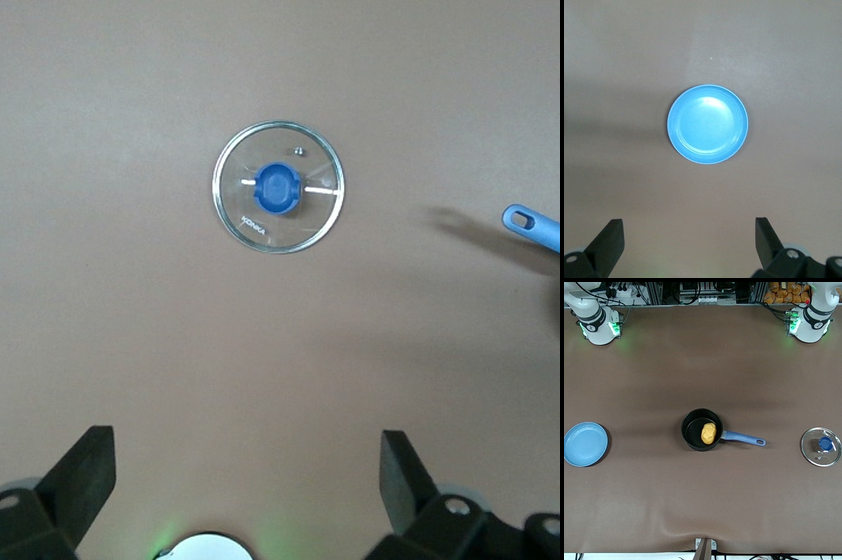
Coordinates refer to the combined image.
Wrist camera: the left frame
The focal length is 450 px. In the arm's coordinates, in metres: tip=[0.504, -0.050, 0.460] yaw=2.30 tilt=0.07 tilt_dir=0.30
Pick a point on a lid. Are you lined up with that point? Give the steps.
Lid: pixel (280, 203)
Where the gripper would land: (278, 278)
Error right in the picture: about 0.004 m
Error up in the picture: about 0.100 m
Picture right, in the arm's axes = (cos(yaw), sin(yaw)) = (cos(2.30), sin(2.30)) = (-0.666, 0.746)
Picture up, in the arm's axes = (-sin(yaw), cos(yaw)) = (-0.746, -0.666)
Move = error right * picture right + error up * picture up = 0.004 * (-0.666, 0.746) + 0.100 * (-0.746, -0.666) = (-0.077, -0.064) m
Goal = tip + move = (0.504, -0.050) + (-0.077, -0.064) = (0.427, -0.114) m
Length of the move = sqrt((-0.077)^2 + (-0.064)^2) = 0.100 m
Lined up (within 0.02 m)? 0.100 >= 0.02, so no
